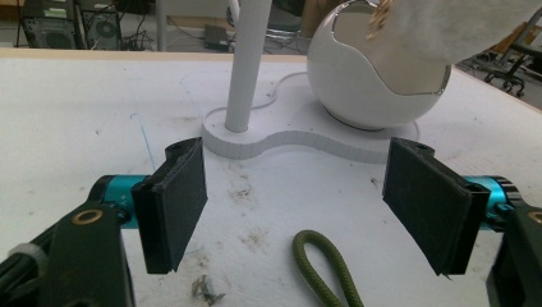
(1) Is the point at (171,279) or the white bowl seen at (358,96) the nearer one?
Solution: the point at (171,279)
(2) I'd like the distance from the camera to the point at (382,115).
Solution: 25.1 cm
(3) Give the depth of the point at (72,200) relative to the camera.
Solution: 16.8 cm
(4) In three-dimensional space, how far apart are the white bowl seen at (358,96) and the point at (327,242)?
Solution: 13.3 cm
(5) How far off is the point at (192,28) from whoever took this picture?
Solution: 238.9 cm
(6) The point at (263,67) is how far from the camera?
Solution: 39.7 cm
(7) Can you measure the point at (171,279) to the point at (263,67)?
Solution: 31.8 cm
